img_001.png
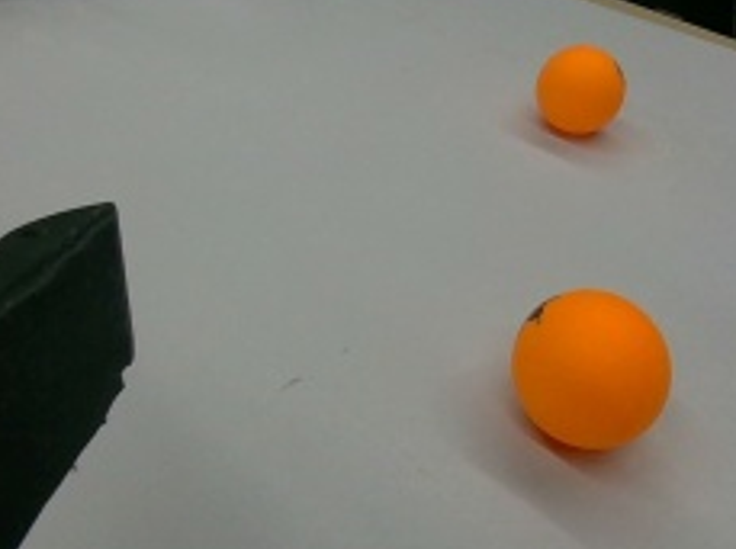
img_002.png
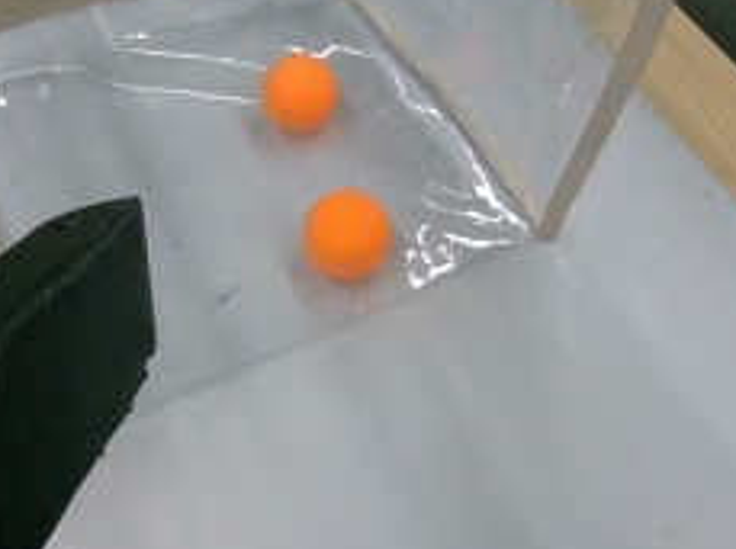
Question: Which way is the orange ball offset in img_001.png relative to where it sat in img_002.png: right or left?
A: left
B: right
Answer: B

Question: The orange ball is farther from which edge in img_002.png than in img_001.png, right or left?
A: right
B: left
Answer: A

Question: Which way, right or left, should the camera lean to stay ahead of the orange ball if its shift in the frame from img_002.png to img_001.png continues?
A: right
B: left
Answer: A

